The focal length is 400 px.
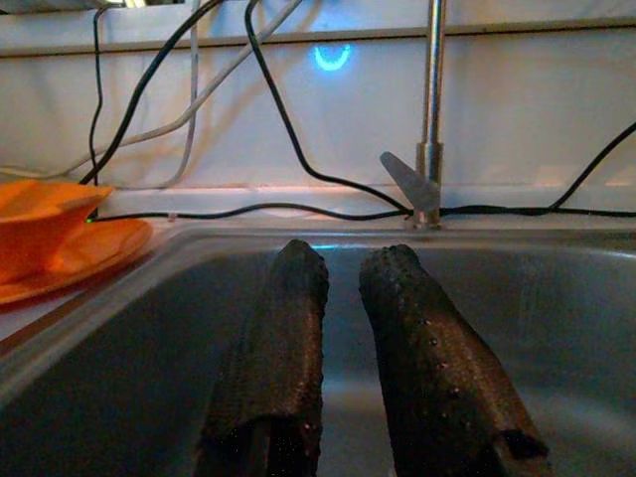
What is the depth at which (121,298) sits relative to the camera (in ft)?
0.945

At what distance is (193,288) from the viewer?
1.143 ft

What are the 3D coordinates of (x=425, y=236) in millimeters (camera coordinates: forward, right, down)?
(399, 109, 5)

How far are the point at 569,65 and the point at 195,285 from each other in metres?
0.435

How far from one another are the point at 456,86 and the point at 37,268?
430mm

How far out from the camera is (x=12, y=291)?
10.86 inches

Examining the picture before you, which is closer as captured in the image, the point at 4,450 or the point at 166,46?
the point at 4,450

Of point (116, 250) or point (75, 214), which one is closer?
point (75, 214)

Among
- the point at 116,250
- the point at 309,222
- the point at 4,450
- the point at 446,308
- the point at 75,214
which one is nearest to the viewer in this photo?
the point at 446,308

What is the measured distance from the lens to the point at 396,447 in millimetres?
69

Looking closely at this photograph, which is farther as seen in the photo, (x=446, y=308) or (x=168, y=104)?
(x=168, y=104)

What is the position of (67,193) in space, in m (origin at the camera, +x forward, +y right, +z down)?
(0.379, -0.240, -0.036)

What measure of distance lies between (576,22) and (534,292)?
26.8 cm

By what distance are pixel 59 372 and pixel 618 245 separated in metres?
0.442

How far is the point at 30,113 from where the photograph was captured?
0.498m

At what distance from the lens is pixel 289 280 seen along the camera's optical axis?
0.263 ft

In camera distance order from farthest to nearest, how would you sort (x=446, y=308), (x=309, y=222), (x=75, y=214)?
(x=309, y=222)
(x=75, y=214)
(x=446, y=308)

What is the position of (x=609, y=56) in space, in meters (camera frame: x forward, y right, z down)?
(0.402, 0.298, -0.178)

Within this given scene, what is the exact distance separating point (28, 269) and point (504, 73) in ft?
1.567

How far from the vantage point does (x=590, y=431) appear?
1.173ft

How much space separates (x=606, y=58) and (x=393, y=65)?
0.708 feet

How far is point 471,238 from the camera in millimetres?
387

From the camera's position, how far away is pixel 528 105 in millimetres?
427
